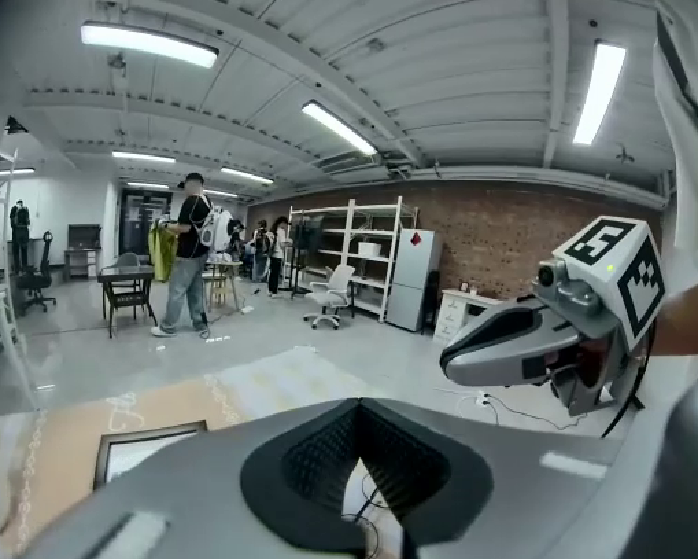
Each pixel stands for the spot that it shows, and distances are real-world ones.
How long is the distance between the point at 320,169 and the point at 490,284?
12.410 feet

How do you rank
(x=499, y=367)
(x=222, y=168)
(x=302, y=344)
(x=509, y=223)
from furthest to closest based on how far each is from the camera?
(x=222, y=168)
(x=509, y=223)
(x=302, y=344)
(x=499, y=367)

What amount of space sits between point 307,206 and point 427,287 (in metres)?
4.004

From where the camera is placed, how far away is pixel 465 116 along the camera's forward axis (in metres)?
1.936

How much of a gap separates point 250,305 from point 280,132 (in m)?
2.906

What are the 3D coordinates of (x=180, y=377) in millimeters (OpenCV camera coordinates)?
(-1363, 754, 1276)

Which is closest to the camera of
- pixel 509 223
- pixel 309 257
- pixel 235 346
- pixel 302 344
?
pixel 235 346

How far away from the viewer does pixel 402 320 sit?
3023 mm

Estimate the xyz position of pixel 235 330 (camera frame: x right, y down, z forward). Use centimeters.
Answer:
(-136.8, 59.1, 224.3)

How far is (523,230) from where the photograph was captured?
2.373 metres

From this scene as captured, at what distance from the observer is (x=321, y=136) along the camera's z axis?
3.093m

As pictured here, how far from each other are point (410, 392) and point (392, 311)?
5.336 feet

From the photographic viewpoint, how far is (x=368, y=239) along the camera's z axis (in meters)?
4.035

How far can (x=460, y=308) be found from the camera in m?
2.538

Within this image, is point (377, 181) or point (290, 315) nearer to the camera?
point (290, 315)

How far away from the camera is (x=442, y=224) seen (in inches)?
125.86

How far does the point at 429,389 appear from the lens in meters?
1.636

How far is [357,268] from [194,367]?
129.04 inches

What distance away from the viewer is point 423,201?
11.177 ft

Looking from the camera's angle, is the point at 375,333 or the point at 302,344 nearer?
the point at 302,344

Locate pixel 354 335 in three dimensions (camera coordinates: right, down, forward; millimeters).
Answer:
(69, 737, 2621)

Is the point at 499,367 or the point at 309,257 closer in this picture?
the point at 499,367

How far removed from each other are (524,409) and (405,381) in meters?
1.164
